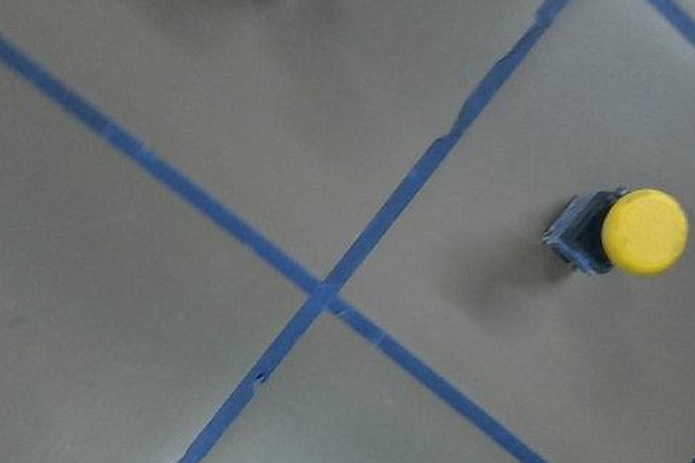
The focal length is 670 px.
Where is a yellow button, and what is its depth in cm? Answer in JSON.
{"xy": [644, 232], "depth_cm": 29.7}
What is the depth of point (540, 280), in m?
0.377
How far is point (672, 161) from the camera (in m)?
0.376
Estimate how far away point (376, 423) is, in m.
0.376
